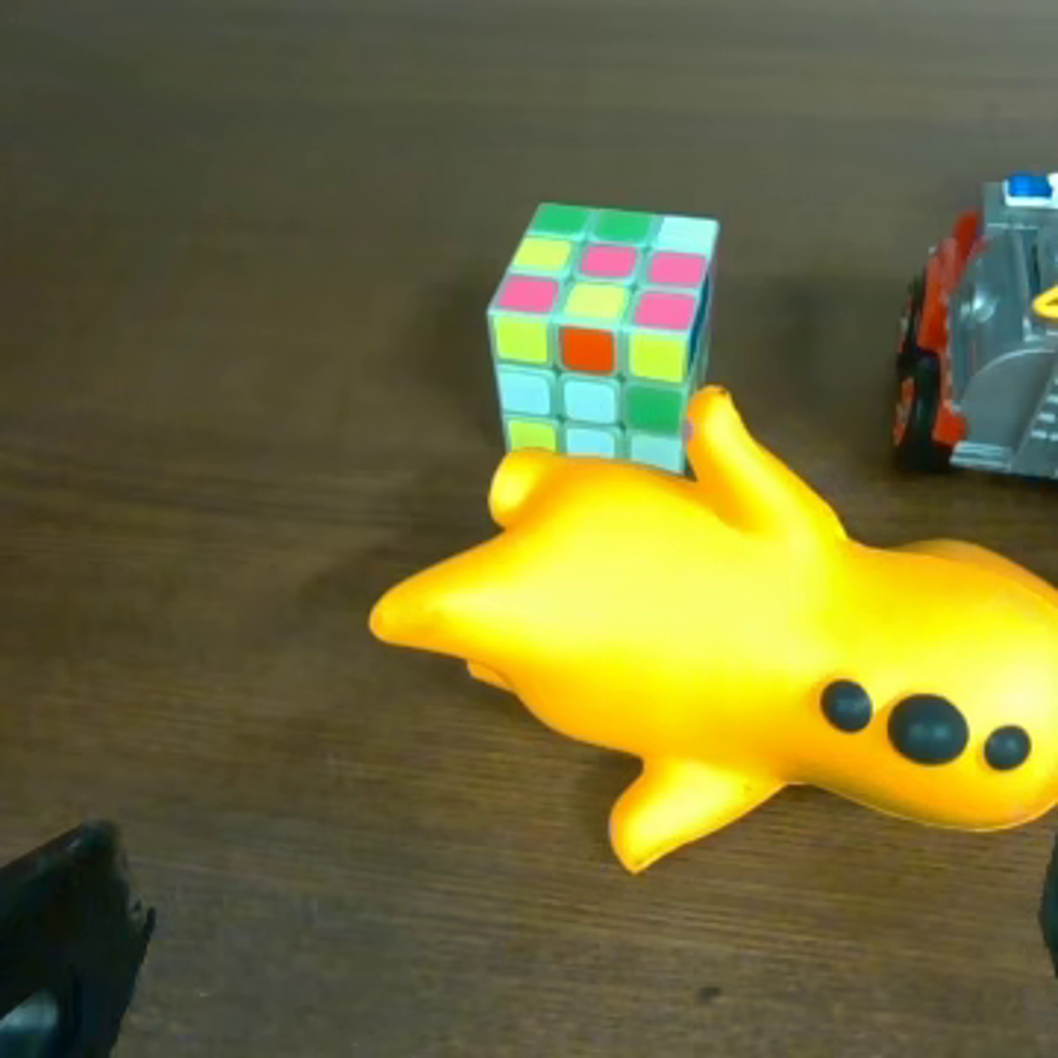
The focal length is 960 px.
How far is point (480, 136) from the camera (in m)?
0.429
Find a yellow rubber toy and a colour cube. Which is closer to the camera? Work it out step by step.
Yellow rubber toy: at (762, 662), depth ≈ 18.6 cm
Colour cube: at (601, 333), depth ≈ 25.2 cm
Depths: 18.6 < 25.2
Closer: yellow rubber toy
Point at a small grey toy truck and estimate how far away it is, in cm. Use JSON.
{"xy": [1041, 336], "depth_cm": 22.4}
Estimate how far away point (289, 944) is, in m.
0.205
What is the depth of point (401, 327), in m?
0.341
